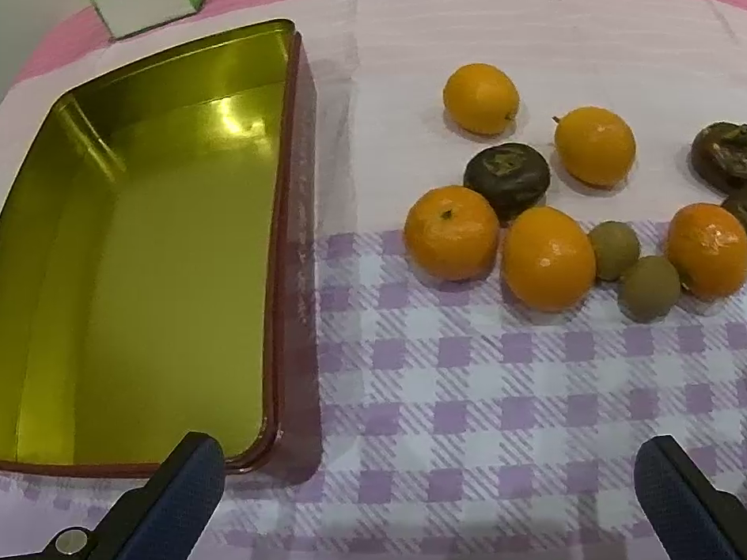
open gripper how much for the orange at (546, 261) in centimetres? 4 centimetres
what depth is the orange at (546, 261) at
Give it in centimetres. 17 centimetres
